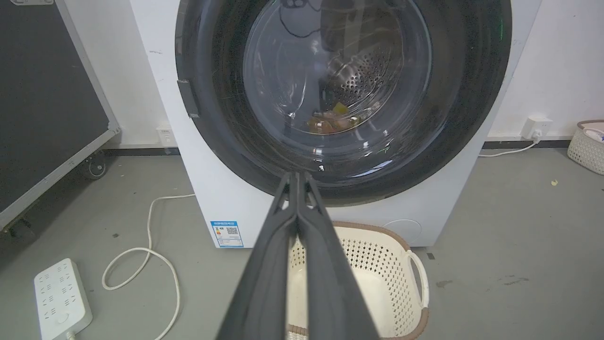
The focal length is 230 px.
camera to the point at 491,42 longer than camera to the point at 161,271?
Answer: No.
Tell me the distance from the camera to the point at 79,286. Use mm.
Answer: 587 millimetres.
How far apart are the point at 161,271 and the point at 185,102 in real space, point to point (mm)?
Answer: 527 millimetres.
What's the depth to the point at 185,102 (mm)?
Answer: 377 millimetres.
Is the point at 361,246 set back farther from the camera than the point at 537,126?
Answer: No.
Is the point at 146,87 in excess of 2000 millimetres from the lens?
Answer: No.
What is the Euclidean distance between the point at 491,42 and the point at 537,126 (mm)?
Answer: 1038 millimetres.
